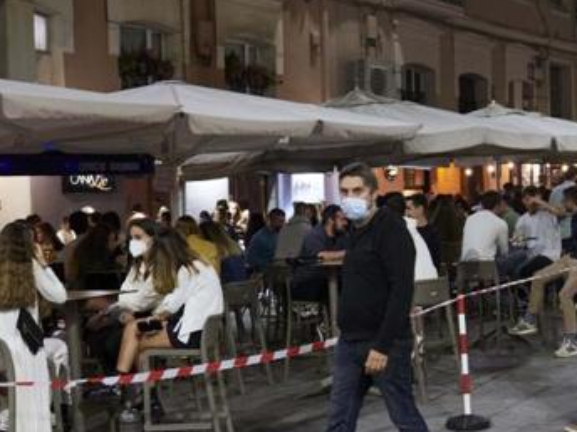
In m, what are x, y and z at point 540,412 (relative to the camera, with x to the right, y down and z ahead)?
(1.95, 1.53, 9.59)

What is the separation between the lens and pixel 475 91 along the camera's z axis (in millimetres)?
30320

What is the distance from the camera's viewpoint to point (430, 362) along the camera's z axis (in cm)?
1233

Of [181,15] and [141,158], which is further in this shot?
[181,15]

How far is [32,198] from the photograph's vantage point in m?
18.3

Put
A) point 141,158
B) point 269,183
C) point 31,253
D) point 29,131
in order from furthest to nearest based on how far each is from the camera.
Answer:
point 269,183
point 141,158
point 29,131
point 31,253

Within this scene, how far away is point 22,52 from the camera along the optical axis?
56.9 ft

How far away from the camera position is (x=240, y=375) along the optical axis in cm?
1127

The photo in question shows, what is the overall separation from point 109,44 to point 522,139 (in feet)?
21.8

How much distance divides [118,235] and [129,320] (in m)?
5.07

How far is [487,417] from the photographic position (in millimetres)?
9492

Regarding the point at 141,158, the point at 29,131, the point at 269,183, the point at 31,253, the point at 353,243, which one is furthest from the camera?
the point at 269,183

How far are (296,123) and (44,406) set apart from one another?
439 centimetres

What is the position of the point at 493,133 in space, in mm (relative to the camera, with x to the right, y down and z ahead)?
(2582, -1044, 15574)

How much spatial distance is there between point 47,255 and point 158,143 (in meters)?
1.75

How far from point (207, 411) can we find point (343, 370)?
3.22 metres

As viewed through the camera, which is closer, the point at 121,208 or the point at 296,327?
the point at 296,327

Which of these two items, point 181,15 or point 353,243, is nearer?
point 353,243

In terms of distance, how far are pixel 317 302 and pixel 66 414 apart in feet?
10.8

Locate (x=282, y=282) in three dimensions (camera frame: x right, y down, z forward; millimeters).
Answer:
(-62, 709, 13352)

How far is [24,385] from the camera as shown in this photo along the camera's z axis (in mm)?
7691

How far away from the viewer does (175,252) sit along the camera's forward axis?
28.4 ft

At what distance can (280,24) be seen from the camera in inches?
894
